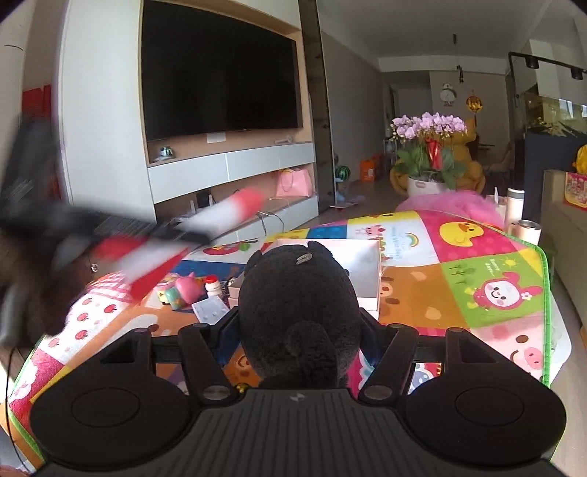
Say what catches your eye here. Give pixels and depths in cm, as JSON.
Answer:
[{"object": "pink open box", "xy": [363, 272], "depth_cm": 48.6}, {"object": "flower pot", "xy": [429, 165], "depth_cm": 116.0}, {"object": "pink squishy", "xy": [189, 288], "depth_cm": 42.9}, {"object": "colourful mat", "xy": [477, 264], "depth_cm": 45.8}, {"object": "white flat case", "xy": [211, 308], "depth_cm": 39.8}, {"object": "small white bottle", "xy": [212, 286], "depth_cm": 43.9}]

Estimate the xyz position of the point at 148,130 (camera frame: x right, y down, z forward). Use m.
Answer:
(-0.810, -0.639, 1.230)

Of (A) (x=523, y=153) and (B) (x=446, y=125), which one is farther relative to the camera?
(A) (x=523, y=153)

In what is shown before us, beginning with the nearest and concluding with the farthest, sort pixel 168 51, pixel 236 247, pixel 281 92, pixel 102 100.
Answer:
pixel 236 247 → pixel 102 100 → pixel 168 51 → pixel 281 92

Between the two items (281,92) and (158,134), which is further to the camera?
(281,92)

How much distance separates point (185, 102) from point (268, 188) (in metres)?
1.179

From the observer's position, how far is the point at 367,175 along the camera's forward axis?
4238mm

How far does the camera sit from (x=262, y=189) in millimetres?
2393

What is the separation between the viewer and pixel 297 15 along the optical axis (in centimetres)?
194.1

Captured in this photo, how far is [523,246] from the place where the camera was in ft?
1.479

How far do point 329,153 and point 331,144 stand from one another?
0.386ft

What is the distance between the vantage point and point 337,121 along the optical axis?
3.423 meters

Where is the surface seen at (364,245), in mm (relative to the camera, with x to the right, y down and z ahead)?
(118, -4, 473)

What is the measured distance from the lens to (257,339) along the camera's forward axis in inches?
3.86

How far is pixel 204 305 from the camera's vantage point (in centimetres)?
40.9

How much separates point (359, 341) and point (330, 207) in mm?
2825

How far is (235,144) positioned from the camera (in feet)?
6.207

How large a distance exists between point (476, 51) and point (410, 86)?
5.819 ft
